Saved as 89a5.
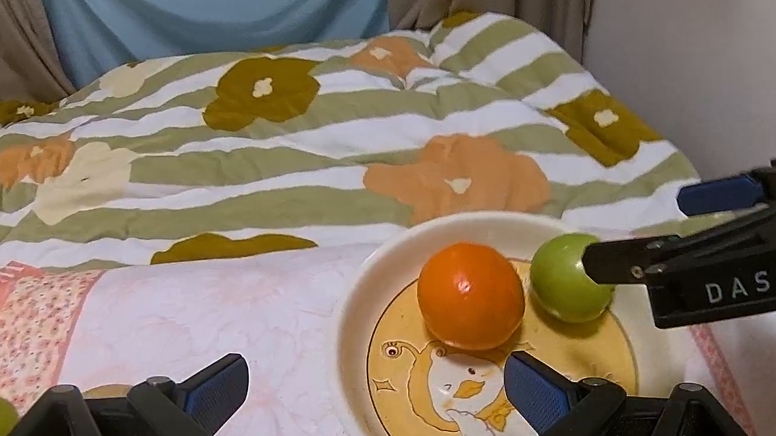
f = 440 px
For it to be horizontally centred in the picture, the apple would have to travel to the left.
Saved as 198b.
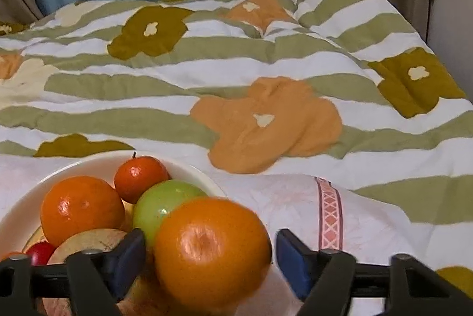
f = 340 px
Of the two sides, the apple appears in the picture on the left.
